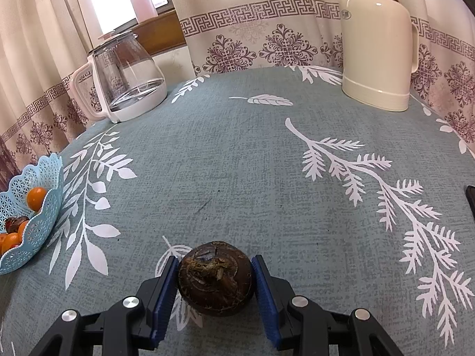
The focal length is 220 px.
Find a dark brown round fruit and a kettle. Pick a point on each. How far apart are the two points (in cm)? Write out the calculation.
Dark brown round fruit: at (214, 282), depth ~ 9.7 cm
Kettle: at (129, 82), depth ~ 38.1 cm
Gap in the image plane ~ 35.6 cm
Depth gap = 38.1 - 9.7 = 28.4 cm
Straight-line distance = sqrt(gap in the image plane**2 + depth gap**2) = sqrt(35.6**2 + 28.4**2) = 45.5 cm
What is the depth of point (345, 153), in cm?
17.3
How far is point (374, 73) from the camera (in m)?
0.197
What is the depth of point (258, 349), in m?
0.095
